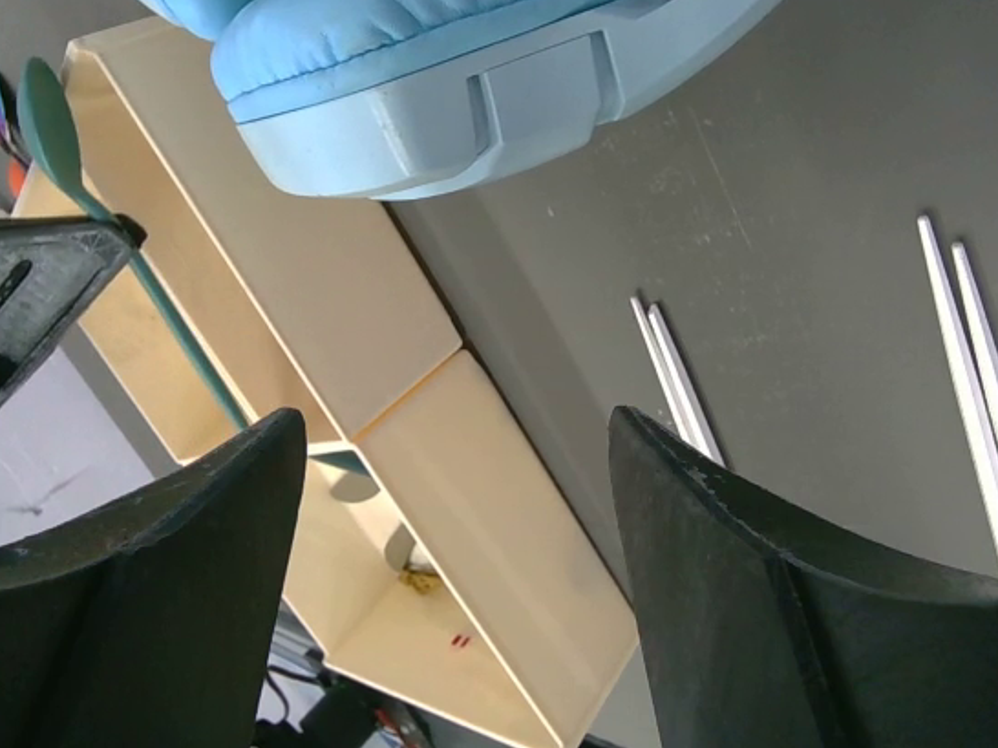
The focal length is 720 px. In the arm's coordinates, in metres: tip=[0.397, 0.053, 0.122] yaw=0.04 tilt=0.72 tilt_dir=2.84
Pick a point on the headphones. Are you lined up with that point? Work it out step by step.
Headphones: at (446, 59)
Where the gripper would land, going straight down: (684, 225)
Error right in the picture ~ -0.018 m
Error up in the picture ~ 0.065 m
Picture right, in the arm's axes = (cos(yaw), sin(yaw)) = (cos(0.04), sin(0.04)) = (0.999, 0.040)
Picture up, in the arm's axes = (-sin(yaw), cos(yaw)) = (-0.040, 0.999)
Move = error right * picture right + error up * picture up = -0.018 * (0.999, 0.040) + 0.065 * (-0.040, 0.999) = (-0.021, 0.064) m
Target = tip + move = (0.397, 0.053) + (-0.021, 0.064) = (0.376, 0.117) m
Length of the move = sqrt((-0.021)**2 + 0.064**2) = 0.067 m
Lined up (within 0.02 m)? 0.067 >= 0.02, so no
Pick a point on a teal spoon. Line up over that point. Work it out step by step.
Teal spoon: at (44, 114)
Where the gripper would land, going straight down: (684, 225)
Error right in the picture ~ -0.180 m
Error up in the picture ~ 0.018 m
Picture right, in the arm's axes = (cos(yaw), sin(yaw)) = (cos(0.04), sin(0.04)) = (0.999, 0.040)
Picture up, in the arm's axes = (-sin(yaw), cos(yaw)) = (-0.040, 0.999)
Move = error right * picture right + error up * picture up = -0.180 * (0.999, 0.040) + 0.018 * (-0.040, 0.999) = (-0.181, 0.011) m
Target = tip + move = (0.397, 0.053) + (-0.181, 0.011) = (0.216, 0.064) m
Length of the move = sqrt((-0.181)**2 + 0.011**2) = 0.181 m
Lined up already (within 0.02 m)? 0.181 >= 0.02, so no
